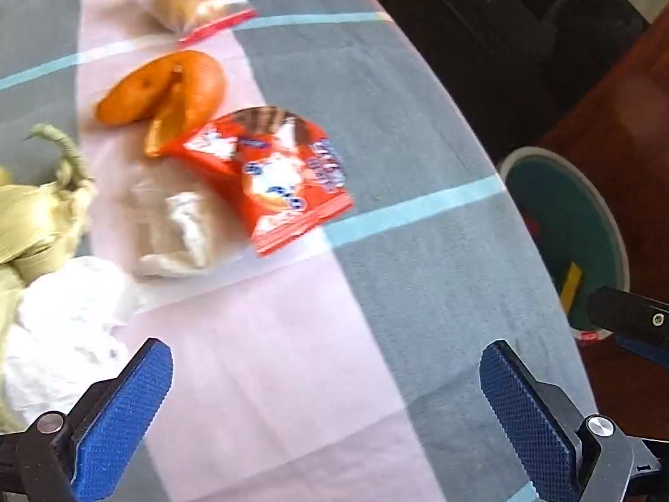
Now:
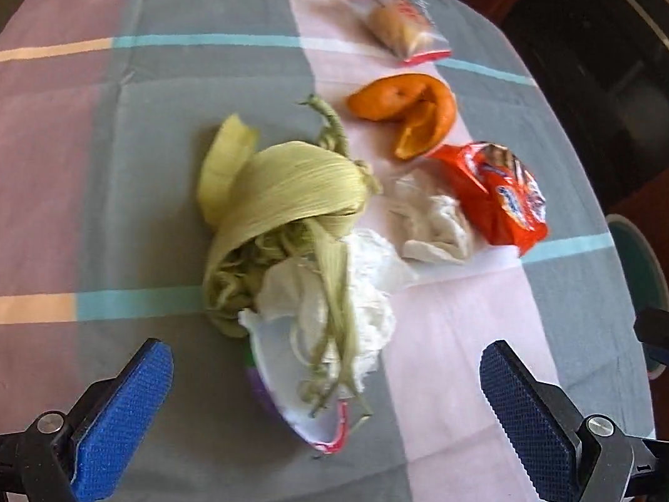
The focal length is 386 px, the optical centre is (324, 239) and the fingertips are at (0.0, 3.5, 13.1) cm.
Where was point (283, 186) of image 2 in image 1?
out of view
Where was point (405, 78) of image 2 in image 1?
[152, 65]
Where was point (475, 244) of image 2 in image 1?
[225, 243]
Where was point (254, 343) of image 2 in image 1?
out of view
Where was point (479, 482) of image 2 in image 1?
out of view
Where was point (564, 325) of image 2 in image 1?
[410, 317]
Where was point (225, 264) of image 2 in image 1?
out of view
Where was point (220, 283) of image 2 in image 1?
out of view
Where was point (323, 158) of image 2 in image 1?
[14, 199]
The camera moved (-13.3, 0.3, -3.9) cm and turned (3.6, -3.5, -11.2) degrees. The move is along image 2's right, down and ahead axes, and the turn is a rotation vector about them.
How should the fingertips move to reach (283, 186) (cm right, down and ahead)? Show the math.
In image 1: out of view, so can't triangulate
Estimated depth ~ 17.3 cm
Right of the camera = (x - centre x) * depth / focal length = (283 - 324) * 17.3 / 386 = -1.8 cm
Down from the camera = (y - centre y) * depth / focal length = (186 - 239) * 17.3 / 386 = -2.4 cm
Offset = (right, down, depth) - fingertips = (-1.8, -2.4, 17.3) - (0.0, 3.5, 13.1) = (-1.8, -5.9, 4.2) cm
Between the fingers? no
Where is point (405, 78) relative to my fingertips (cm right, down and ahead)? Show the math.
In image 1: (152, 65)
Lens distortion: too large to triangulate
Estimated depth ~ 26.1 cm
Right of the camera ~ 5.9 cm
Down from the camera ~ -11.8 cm
Offset = (right, down, depth) - fingertips = (5.9, -11.8, 26.1) - (0.0, 3.5, 13.1) = (5.9, -15.3, 13.0) cm
Between the fingers? no
